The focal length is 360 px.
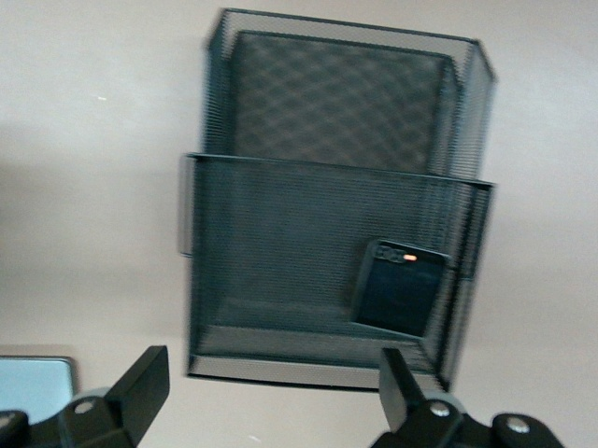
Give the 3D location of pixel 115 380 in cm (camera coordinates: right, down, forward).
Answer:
(-25.5, 21.3, 49.2)

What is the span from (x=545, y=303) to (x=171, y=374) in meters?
0.514

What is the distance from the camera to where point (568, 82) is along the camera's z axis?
1.385 ft

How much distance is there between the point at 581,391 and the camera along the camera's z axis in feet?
1.668

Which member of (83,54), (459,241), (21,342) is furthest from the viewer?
(21,342)

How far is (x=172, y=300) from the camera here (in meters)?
0.468

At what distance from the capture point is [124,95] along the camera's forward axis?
0.415 m

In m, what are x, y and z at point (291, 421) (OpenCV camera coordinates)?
(-0.015, 0.280, 0.512)

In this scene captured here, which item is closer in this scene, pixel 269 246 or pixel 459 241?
pixel 459 241

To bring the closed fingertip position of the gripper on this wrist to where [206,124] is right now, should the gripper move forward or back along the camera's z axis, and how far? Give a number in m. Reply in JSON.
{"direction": "forward", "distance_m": 0.141}

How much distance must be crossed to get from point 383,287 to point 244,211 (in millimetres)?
201

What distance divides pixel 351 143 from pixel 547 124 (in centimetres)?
23.7

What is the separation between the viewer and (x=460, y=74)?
375 mm

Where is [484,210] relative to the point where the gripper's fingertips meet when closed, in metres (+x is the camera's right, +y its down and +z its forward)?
(0.167, -0.073, 0.143)

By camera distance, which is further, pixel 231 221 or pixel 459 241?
pixel 231 221

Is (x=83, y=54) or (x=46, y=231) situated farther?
(x=46, y=231)

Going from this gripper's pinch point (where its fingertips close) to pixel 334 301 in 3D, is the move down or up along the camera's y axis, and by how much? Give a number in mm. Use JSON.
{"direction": "down", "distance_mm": 39}

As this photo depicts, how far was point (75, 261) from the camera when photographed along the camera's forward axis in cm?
45.5

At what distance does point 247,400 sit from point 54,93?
459 millimetres

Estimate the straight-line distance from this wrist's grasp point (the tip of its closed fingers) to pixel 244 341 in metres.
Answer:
0.229

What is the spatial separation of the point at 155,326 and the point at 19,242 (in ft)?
0.650

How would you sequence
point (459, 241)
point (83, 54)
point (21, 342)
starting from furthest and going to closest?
point (21, 342) > point (83, 54) > point (459, 241)

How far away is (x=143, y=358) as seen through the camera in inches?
5.31

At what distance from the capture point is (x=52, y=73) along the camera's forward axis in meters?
0.409

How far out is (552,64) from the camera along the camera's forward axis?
1.370ft

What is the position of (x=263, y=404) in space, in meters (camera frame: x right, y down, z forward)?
(-0.053, 0.252, 0.506)

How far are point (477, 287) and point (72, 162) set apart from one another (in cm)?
53.2
